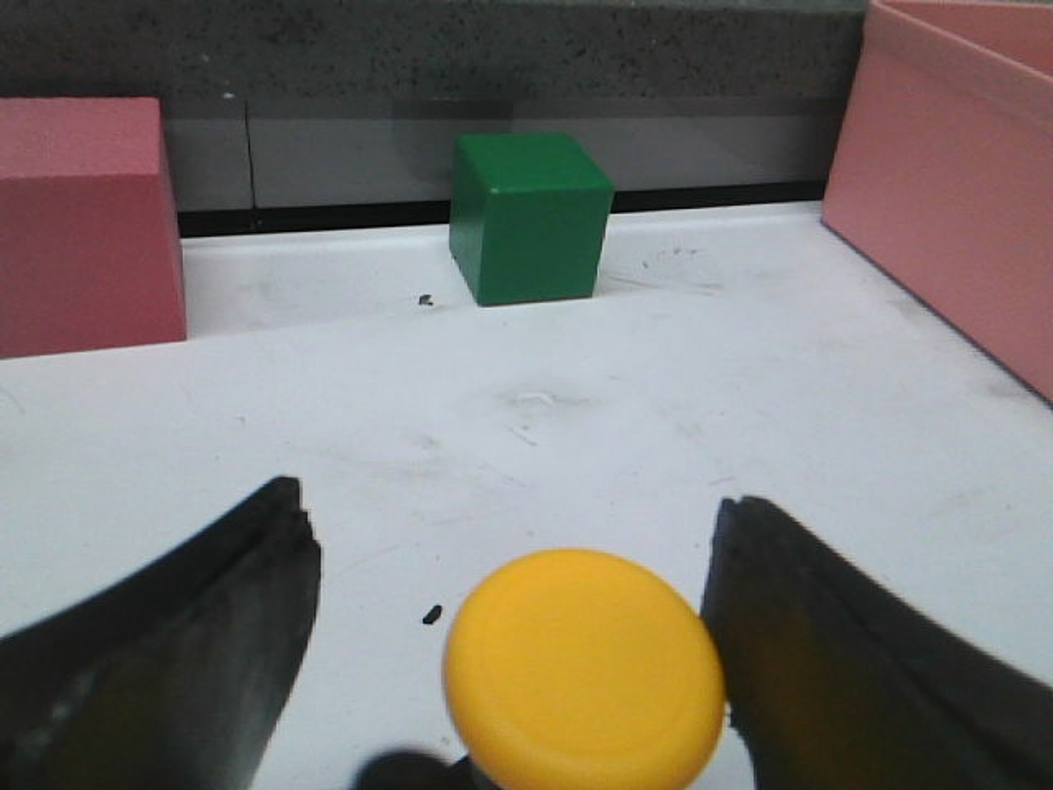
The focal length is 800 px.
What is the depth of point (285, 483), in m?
0.11
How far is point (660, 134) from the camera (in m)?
0.37
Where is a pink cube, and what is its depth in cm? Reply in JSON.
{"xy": [89, 234], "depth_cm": 23.9}
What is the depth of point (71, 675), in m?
0.07
